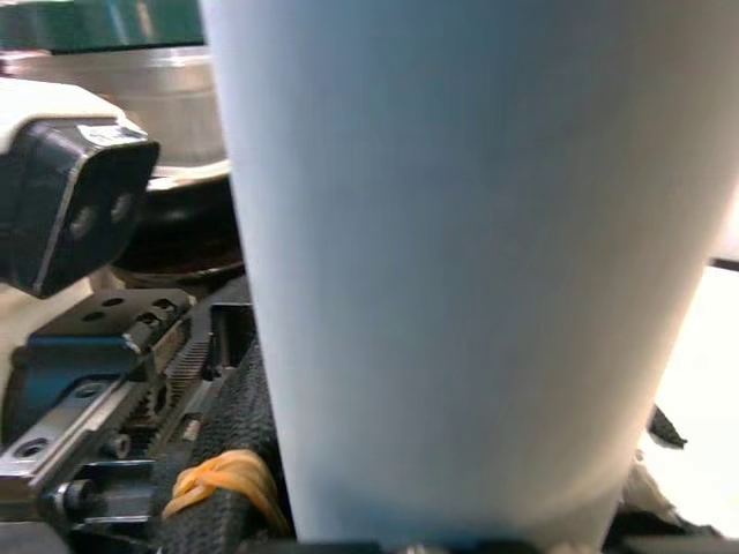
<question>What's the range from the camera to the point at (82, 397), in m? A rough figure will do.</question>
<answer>about 0.11 m</answer>
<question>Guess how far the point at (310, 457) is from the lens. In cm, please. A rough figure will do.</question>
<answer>about 6 cm</answer>
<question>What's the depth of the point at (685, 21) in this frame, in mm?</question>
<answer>about 36 mm</answer>
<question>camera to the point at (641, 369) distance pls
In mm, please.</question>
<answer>about 54 mm</answer>
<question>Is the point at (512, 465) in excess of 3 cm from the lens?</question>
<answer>yep</answer>
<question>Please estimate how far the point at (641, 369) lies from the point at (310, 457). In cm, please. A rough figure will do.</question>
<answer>about 4 cm</answer>
